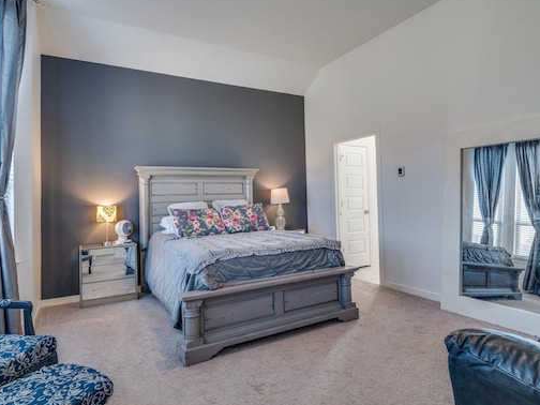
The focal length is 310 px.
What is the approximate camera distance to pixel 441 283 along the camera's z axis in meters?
3.47

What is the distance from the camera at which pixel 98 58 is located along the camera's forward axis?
382 centimetres

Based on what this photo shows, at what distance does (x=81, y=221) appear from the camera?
3.76 m

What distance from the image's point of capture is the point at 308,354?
7.89 feet

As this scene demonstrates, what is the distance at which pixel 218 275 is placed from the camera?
8.17 feet

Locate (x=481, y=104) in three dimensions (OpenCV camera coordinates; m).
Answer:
(2.08, -0.97, 3.16)

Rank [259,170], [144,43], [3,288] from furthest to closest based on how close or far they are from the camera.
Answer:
[259,170] > [144,43] > [3,288]

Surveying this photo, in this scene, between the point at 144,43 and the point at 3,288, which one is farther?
the point at 144,43

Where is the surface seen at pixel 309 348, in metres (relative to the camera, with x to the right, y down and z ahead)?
(0.31, 1.17, 2.49)

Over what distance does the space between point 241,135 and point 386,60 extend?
225 cm

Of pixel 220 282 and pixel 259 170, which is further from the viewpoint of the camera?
pixel 259 170

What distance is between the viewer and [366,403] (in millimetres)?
1830

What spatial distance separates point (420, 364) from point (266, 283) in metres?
1.25

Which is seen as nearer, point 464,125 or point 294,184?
point 464,125

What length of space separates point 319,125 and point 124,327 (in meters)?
4.03

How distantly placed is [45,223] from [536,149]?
5.03m

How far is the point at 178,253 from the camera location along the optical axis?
280cm

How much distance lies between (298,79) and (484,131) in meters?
2.96

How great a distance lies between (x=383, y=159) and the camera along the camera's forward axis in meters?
4.14

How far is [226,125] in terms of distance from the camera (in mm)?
4770

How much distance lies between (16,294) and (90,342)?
27.5 inches

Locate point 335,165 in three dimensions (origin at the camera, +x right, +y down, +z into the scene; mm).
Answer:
(1028, -581, 4938)

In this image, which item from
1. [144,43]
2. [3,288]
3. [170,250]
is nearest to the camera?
[3,288]
